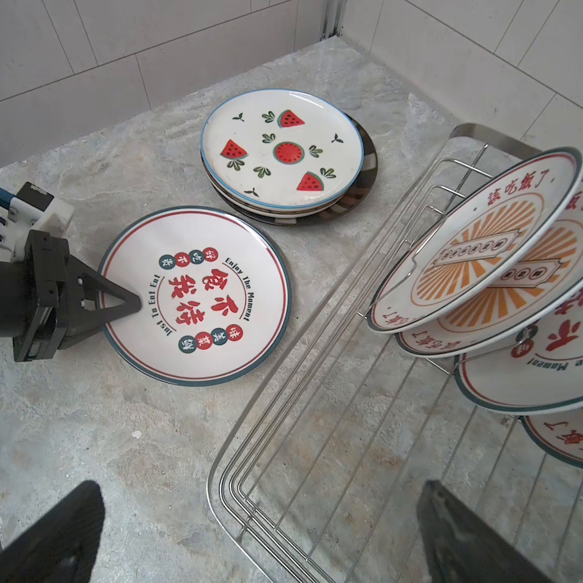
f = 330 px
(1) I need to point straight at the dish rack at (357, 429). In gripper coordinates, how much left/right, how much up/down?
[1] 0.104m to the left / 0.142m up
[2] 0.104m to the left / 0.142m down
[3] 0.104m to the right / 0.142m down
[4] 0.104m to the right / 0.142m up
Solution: 3
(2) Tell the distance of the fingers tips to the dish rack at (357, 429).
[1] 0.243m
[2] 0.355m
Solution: 1
